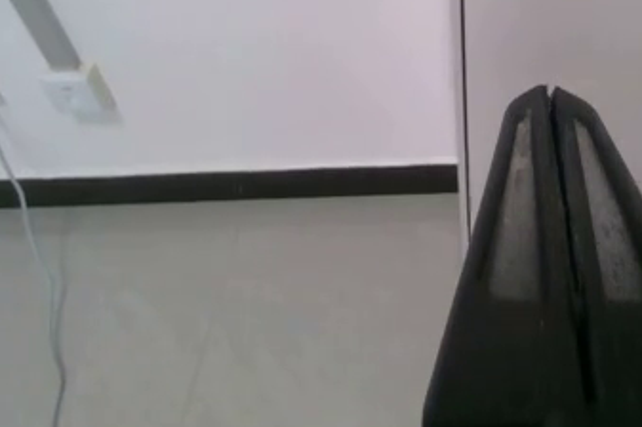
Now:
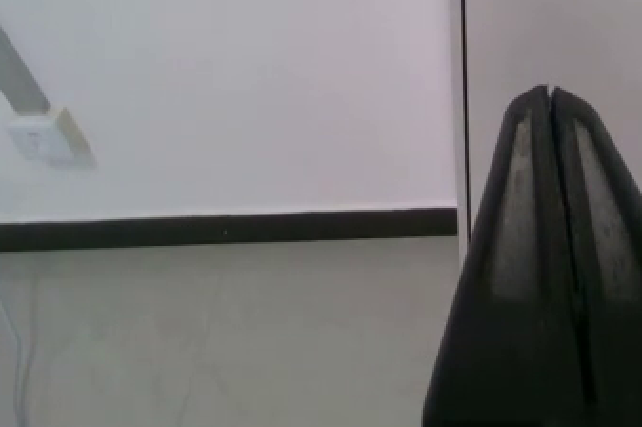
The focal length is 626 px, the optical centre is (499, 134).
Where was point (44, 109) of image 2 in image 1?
[76, 65]
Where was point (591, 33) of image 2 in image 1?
out of view
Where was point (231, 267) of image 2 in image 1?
[247, 220]
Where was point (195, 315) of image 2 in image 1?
[214, 262]
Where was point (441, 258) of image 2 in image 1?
[443, 216]
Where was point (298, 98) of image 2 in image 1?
[310, 55]
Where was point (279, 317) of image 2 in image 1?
[292, 264]
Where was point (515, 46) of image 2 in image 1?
out of view
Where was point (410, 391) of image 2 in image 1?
[414, 328]
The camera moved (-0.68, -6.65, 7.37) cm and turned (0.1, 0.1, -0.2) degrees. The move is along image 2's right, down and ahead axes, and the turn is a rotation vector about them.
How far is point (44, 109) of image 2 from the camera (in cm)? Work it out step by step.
Match in image 1: (76, 65)
Lens distortion: small
Corrected for the turn = (76, 65) rotated by (-0.1, -0.1, 0.2) degrees = (75, 65)
Disparity in y = 65 - 109 = -44 px
Pixels from centre = 65 - 134 = -69 px
Depth = (focal length * move down - pixels from centre * move ahead) / disparity = (626 * (-6.65) - (-69) * 7.37) / (-44) = (-4162.9 - (-508.53)) / (-44) = -3654.37 / (-44) = 83.1 cm
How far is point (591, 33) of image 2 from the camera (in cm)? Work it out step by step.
Match in image 1: out of view, so can't triangulate
Depth ~ 47.4 cm
